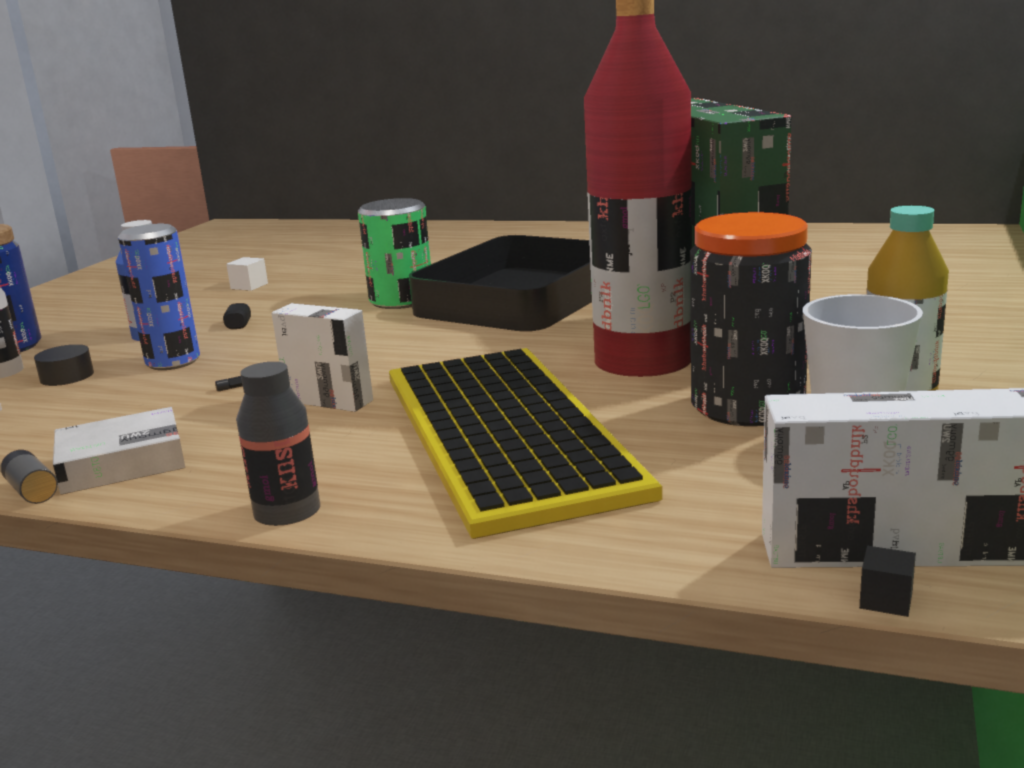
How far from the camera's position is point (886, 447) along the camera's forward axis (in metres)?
0.554

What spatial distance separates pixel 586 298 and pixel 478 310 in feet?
0.406

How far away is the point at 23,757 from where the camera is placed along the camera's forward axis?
149.2 centimetres

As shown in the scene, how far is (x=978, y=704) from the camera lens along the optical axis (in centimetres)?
140.3

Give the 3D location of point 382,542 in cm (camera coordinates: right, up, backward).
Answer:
(-8.2, -10.0, -64.7)

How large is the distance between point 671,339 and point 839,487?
1.086 ft

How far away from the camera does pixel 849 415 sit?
1.825 ft

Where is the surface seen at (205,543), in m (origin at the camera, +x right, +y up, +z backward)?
(-0.201, -0.104, -0.668)

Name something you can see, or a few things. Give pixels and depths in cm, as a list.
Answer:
- box (116,450): 74.9 cm
- can (393,248): 110.2 cm

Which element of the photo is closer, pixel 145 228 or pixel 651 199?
pixel 651 199

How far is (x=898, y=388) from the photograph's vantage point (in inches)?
27.81

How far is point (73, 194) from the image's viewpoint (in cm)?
420.9

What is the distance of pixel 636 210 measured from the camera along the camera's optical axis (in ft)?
2.737

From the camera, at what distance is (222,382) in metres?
0.920

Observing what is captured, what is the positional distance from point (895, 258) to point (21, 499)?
0.663 metres

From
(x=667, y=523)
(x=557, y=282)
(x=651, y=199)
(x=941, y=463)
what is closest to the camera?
(x=941, y=463)

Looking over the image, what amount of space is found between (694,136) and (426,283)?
34.1 centimetres

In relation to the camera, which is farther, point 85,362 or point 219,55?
point 219,55
